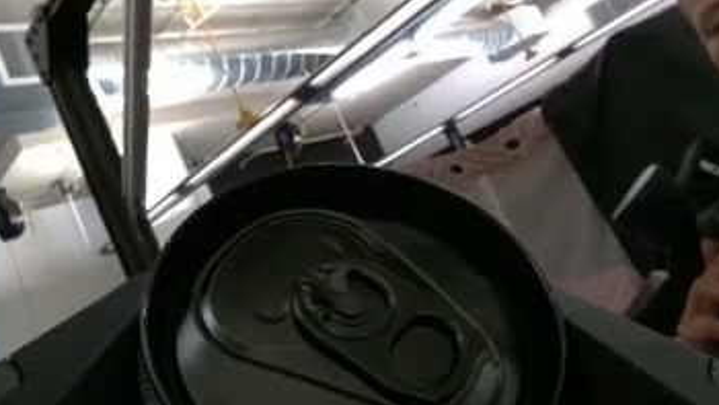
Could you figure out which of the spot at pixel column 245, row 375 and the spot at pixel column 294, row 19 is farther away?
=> spot at pixel column 294, row 19
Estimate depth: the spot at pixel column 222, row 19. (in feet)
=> 9.4
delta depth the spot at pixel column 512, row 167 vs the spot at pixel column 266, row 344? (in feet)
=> 5.5
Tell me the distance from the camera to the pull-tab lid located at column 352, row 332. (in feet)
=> 0.3
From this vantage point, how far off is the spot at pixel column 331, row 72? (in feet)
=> 9.0
